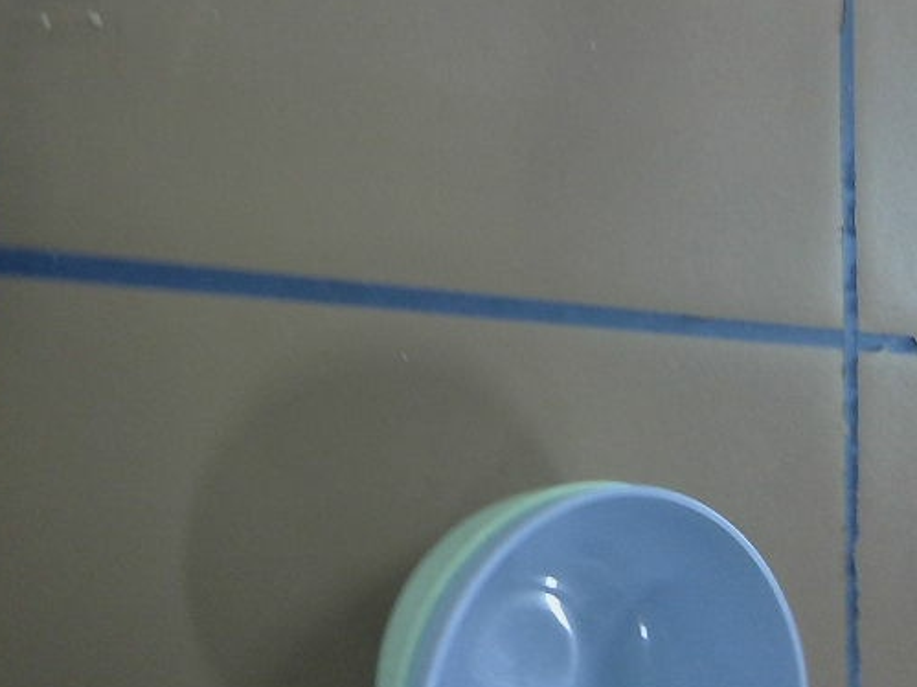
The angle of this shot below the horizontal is 65°.
